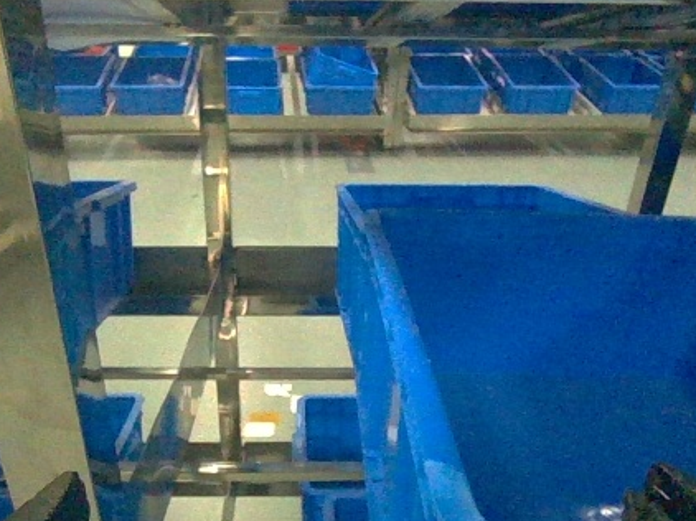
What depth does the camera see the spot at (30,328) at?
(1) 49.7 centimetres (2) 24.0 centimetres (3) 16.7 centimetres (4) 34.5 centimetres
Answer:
2
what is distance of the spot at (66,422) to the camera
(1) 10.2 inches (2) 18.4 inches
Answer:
1
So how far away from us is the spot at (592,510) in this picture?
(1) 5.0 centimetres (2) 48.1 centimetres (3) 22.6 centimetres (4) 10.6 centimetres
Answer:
2
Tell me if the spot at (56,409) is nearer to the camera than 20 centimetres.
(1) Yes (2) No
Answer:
2
